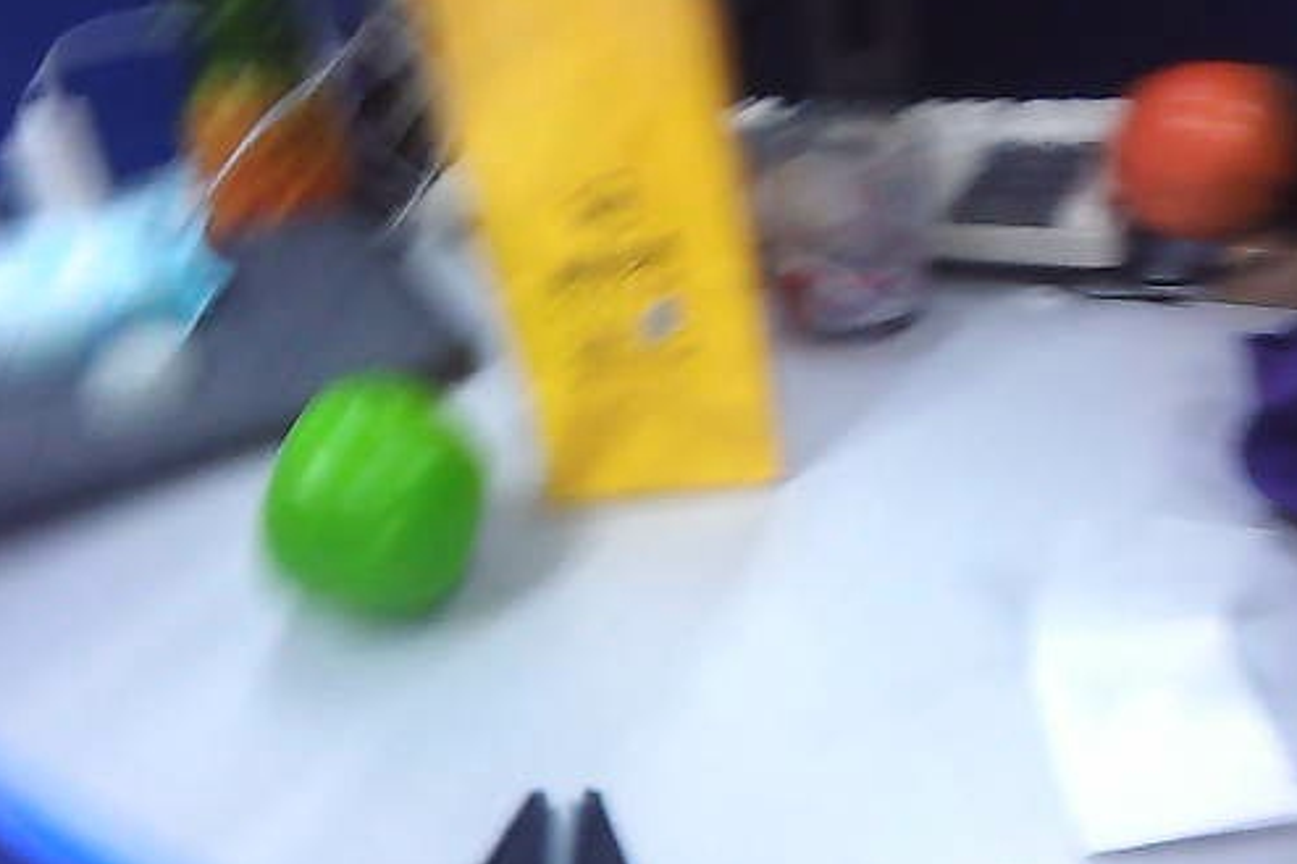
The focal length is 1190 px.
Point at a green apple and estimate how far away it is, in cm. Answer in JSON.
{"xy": [376, 489], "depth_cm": 39.1}
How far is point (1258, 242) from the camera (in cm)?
53.6
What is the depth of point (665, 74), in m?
0.40
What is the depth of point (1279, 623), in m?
0.36
